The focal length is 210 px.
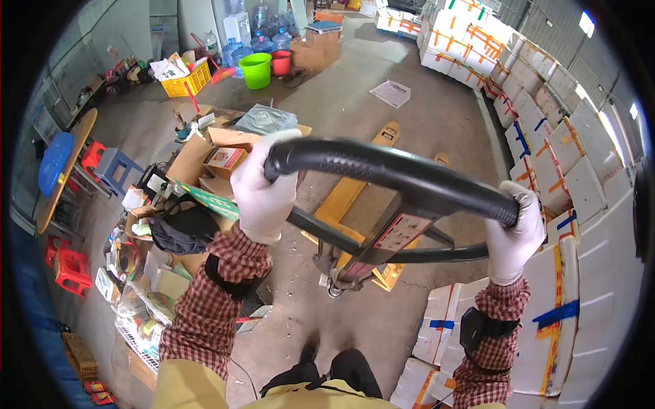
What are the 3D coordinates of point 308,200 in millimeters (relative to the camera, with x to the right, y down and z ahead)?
(-150, -67, 1463)

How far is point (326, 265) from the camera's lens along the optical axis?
1.092 meters

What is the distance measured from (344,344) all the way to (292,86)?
7.865 feet

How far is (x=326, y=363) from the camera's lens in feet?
3.440

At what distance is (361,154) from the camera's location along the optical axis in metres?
0.157

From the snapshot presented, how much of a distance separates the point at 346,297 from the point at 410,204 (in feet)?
3.900

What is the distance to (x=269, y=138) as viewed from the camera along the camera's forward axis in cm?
19.3

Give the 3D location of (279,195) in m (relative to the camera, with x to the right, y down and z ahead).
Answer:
(-0.052, -0.014, 0.214)

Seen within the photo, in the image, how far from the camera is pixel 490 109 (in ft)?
7.423

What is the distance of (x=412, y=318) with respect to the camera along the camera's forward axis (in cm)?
121.0

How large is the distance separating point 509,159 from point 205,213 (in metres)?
2.988

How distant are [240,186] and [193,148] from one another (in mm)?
763

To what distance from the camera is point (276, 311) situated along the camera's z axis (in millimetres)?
1143

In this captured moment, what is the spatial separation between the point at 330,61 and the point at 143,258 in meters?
2.750

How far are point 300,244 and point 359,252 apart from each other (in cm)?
94.5

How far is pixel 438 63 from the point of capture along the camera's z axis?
212.8 cm

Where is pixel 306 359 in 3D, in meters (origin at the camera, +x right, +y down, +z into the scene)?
(-0.130, 0.846, 0.962)

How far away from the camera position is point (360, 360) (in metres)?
0.647
